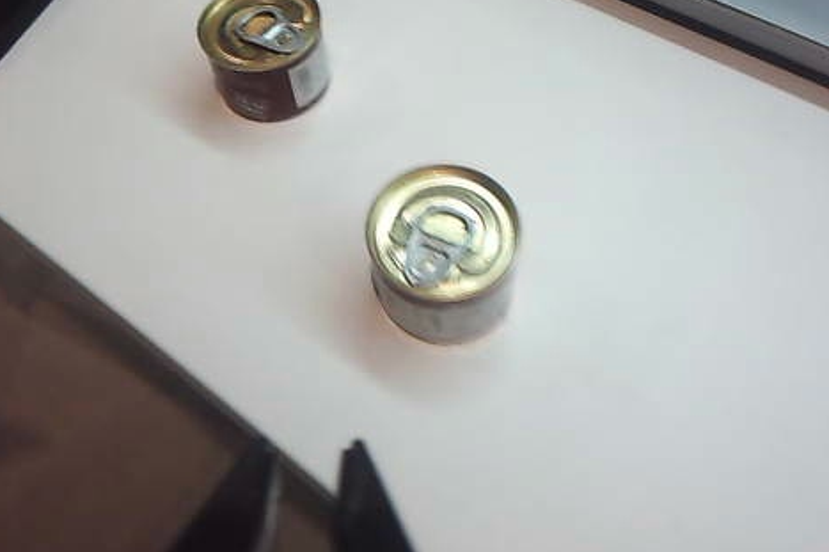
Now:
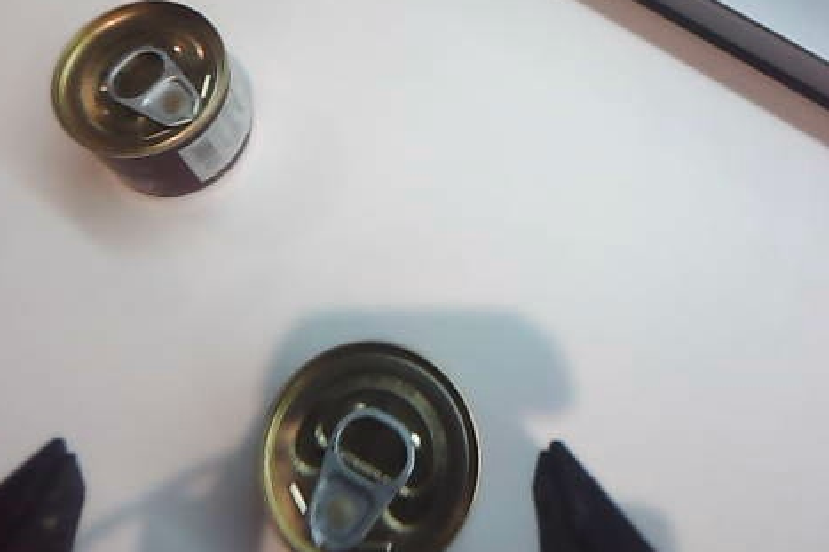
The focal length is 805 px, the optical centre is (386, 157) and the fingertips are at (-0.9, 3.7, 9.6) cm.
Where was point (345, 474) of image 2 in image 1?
[427, 243]
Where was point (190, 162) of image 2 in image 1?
[294, 84]
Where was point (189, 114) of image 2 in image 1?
[296, 45]
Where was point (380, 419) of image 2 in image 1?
[450, 211]
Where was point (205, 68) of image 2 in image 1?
[305, 21]
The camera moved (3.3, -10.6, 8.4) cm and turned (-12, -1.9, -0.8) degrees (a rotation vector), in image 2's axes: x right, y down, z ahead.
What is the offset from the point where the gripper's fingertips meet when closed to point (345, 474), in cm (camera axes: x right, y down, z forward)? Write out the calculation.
In image 1: (427, 243)
Lens distortion: small
Without the rotation = (427, 243) rotated by (12, 1.9, 0.8) degrees = (454, 75)
Disparity in y = 75 - 474 = -399 px
Pixels from centre = 75 - 157 = -82 px
Depth = (focal length * move down - pixels from centre * move ahead) / disparity = (805 * (-10.6) - (-82) * 8.4) / (-399) = (-8533 - (-688.8)) / (-399) = -7844.2 / (-399) = 19.7 cm
Right of the camera = (x - centre x) * depth / focal length = (345 - 386) * 19.7 / 805 = -1.0 cm
Down from the camera = (y - centre y) * depth / focal length = (474 - 157) * 19.7 / 805 = 7.8 cm
Offset = (right, down, depth) - fingertips = (-1.0, 7.8, 19.7) - (-0.9, 3.7, 9.6) = (-0.1, 4.1, 10.1) cm
Would the fingertips close on that exact spot? no
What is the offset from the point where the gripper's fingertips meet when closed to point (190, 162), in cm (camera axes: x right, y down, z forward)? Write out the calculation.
In image 1: (294, 84)
Lens distortion: small
Without the rotation = (294, 84) rotated by (12, 1.9, 0.8) degrees = (320, -93)
Disparity in y = -93 - 162 = -255 px
Pixels from centre = -93 - 157 = -250 px
Depth = (focal length * move down - pixels from centre * move ahead) / disparity = (805 * (-10.6) - (-250) * 8.4) / (-255) = (-8533 - (-2100)) / (-255) = -6433 / (-255) = 25.2 cm
Right of the camera = (x - centre x) * depth / focal length = (190 - 386) * 25.2 / 805 = -6.1 cm
Down from the camera = (y - centre y) * depth / focal length = (162 - 157) * 25.2 / 805 = 0.2 cm
Offset = (right, down, depth) - fingertips = (-6.1, 0.2, 25.2) - (-0.9, 3.7, 9.6) = (-5.2, -3.5, 15.6) cm
Would the fingertips close on that exact spot? no
